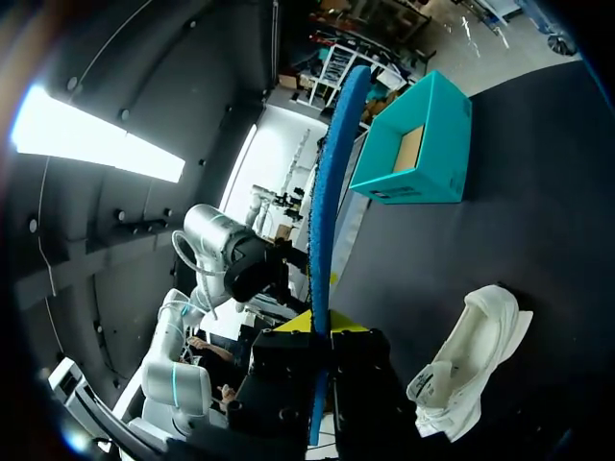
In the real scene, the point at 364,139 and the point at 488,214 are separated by 114.4 centimetres, point to point.
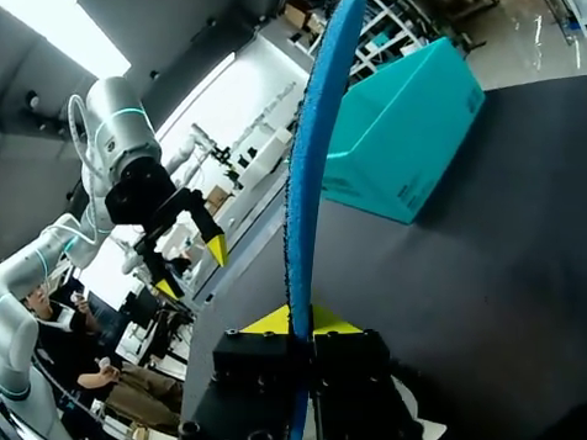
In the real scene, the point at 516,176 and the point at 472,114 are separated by 18.0 centimetres, point to point.
